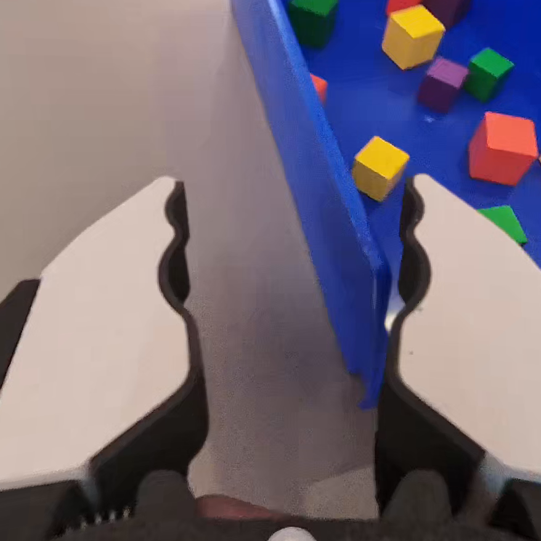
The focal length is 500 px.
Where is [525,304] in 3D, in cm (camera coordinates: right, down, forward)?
(4.4, 0.5, 8.3)

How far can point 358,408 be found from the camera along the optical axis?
20.3 centimetres

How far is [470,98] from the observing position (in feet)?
0.941

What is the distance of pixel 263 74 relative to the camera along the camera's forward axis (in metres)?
0.238

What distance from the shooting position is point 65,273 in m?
0.095

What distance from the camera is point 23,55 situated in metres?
0.288

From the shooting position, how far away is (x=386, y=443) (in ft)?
0.264

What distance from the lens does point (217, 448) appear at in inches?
7.67

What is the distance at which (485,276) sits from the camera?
0.089m

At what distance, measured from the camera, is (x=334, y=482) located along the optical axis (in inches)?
7.52
